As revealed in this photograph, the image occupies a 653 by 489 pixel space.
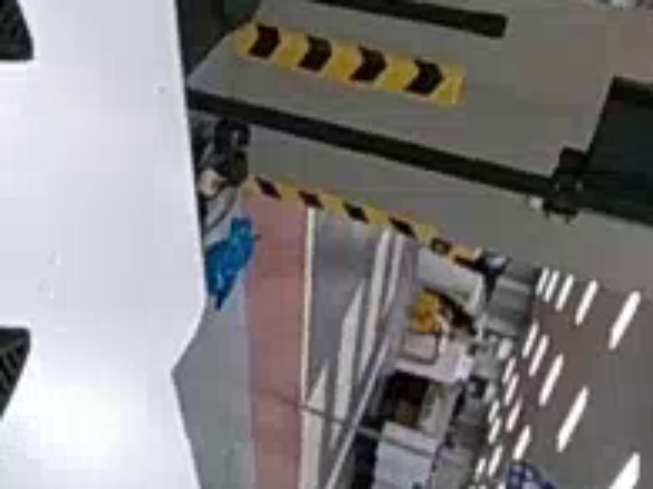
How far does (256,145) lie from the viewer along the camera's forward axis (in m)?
2.752

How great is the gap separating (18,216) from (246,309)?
3150 mm

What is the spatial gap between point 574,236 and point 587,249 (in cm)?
6.8

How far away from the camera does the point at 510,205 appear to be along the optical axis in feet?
8.292

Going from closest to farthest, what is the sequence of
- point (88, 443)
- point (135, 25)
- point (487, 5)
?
1. point (135, 25)
2. point (88, 443)
3. point (487, 5)

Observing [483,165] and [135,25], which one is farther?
[483,165]

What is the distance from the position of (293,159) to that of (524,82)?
2.871 feet

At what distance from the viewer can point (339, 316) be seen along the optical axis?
603.1 cm

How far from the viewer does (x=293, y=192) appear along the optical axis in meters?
2.838

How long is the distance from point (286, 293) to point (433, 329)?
672.5 centimetres

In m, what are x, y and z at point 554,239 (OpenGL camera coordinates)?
(0.774, 0.022, -2.551)

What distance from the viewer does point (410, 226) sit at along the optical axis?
108.47 inches

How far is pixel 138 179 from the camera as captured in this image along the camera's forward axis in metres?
0.583

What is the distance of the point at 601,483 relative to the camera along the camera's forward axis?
7.652 m

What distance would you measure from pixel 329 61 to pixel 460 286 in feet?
23.716

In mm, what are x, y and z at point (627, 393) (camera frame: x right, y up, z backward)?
(3036, -1498, -7690)

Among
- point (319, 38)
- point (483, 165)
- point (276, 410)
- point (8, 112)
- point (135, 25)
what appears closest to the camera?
point (8, 112)

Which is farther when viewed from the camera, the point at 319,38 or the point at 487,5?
the point at 487,5

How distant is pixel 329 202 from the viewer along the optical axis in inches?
110.46

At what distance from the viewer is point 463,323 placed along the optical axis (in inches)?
457.71

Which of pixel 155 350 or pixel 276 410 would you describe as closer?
pixel 155 350

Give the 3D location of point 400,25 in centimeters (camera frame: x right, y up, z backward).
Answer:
(25.8, 77.9, -254.8)

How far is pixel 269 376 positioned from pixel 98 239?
3.916 metres
